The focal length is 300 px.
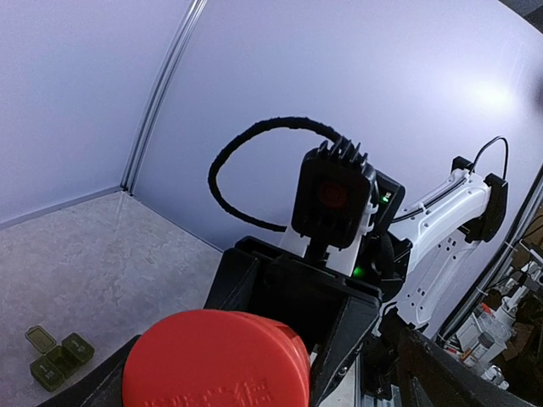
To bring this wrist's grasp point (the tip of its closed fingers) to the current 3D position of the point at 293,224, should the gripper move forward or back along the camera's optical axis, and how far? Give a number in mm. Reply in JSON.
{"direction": "forward", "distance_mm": 68}

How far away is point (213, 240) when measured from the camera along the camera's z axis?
2.649 feet

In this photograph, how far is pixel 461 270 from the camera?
0.669 meters

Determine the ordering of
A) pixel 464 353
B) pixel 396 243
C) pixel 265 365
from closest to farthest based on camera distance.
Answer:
pixel 265 365 → pixel 396 243 → pixel 464 353

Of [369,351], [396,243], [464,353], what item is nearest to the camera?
[396,243]

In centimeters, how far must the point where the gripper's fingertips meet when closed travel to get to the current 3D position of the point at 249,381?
3.1

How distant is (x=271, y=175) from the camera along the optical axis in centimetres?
73.1

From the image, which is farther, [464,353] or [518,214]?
[464,353]

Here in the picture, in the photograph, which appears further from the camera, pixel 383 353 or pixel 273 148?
pixel 273 148

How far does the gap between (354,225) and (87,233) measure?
56.7 cm

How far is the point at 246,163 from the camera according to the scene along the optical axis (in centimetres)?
73.9

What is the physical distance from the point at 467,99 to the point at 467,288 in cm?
49.2

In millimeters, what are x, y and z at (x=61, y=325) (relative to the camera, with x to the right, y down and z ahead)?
(-297, 171, 325)

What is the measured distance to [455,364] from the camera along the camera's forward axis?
6.5 cm

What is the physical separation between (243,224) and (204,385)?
71.2 cm

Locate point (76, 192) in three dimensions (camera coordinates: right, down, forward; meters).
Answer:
(-0.478, -0.027, 0.626)

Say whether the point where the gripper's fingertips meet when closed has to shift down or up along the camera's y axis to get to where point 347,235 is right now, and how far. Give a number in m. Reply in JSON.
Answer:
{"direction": "up", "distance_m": 0.035}

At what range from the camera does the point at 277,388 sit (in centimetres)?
6.4

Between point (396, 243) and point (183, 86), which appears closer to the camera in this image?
point (396, 243)

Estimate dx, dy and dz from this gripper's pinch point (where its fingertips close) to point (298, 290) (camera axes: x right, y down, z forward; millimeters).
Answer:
(14, 0, 76)

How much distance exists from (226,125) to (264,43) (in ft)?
0.745

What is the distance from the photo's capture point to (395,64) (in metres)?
0.601

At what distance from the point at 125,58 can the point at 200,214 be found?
0.451 m

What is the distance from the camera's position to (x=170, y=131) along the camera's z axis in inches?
30.47

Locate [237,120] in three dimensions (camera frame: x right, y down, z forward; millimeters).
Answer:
(-85, -206, 721)

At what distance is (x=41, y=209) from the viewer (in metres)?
0.518

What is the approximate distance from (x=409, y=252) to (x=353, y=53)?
0.521 m
